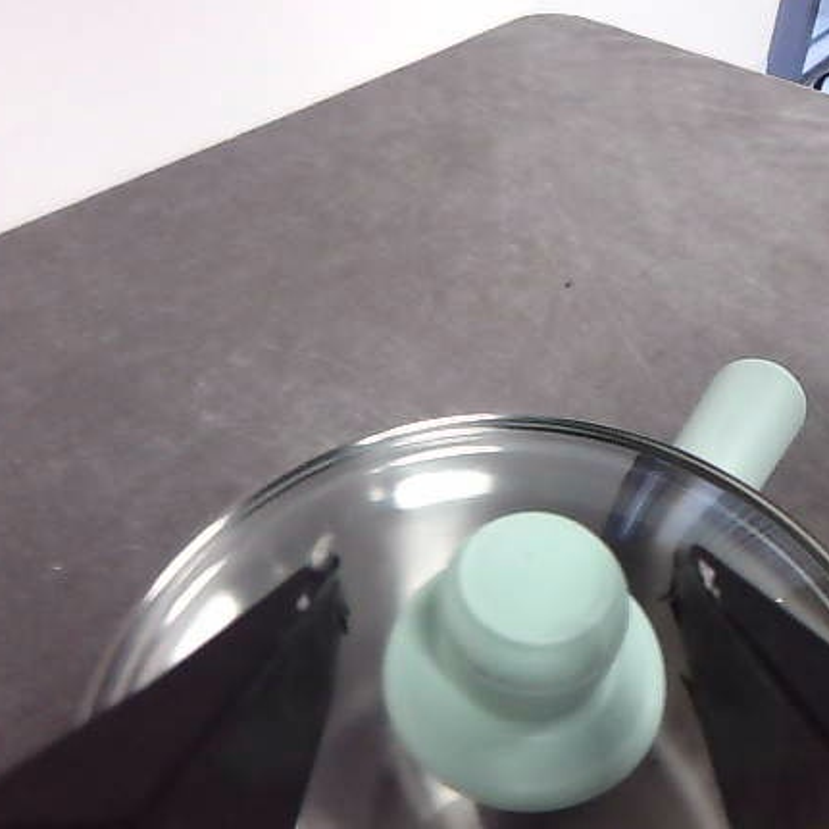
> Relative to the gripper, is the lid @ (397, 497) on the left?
Yes
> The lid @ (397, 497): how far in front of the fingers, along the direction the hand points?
8.8 centimetres
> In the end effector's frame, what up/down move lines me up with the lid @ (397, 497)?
Down: 3.6 centimetres
